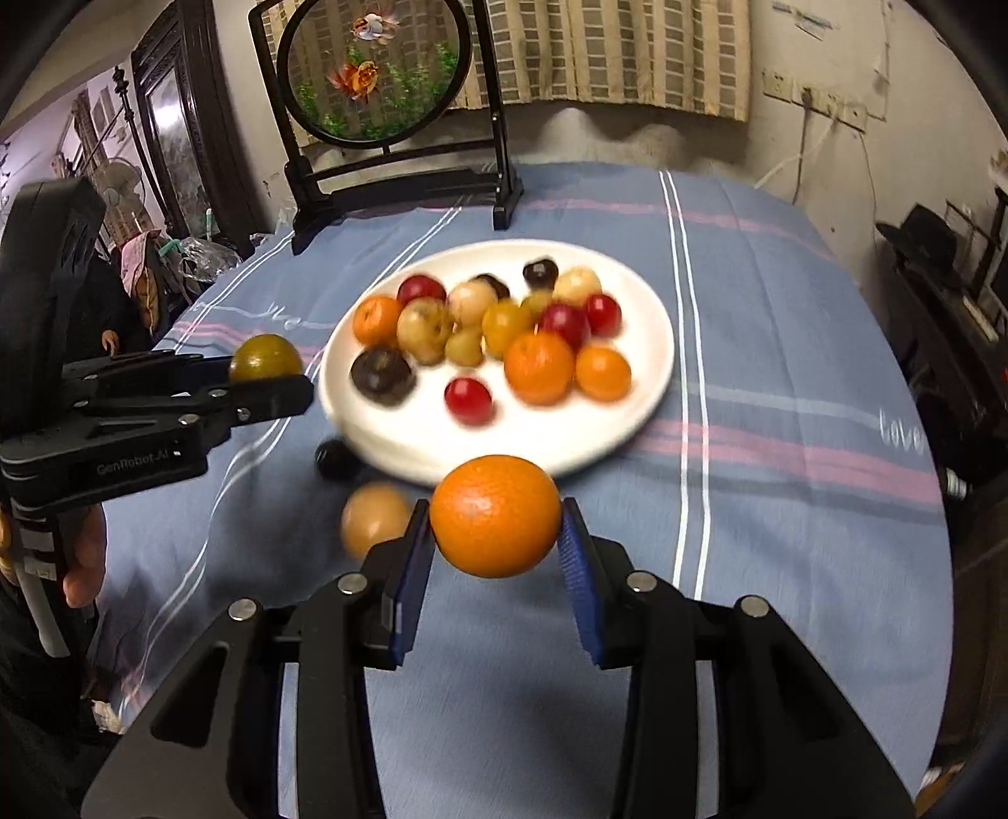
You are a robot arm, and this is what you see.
(1) If the picture loses rows of pixels from its bottom, does the small red fruit at column 418, row 285 outlast the tan round fruit at column 376, row 513? Format: JSON
Solution: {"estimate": "yes"}
(2) Cutting a taut straight cable from the camera to each object, which object, the tan round fruit at column 376, row 513 or the small red fruit at column 418, row 285, gets the shorter cable? Format: JSON
Solution: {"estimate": "the tan round fruit"}
(3) A rope from the camera is just long enough to reach the tan round fruit at column 376, row 513. Would it reach the small red fruit at column 418, row 285 too? Format: JSON
Solution: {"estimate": "no"}
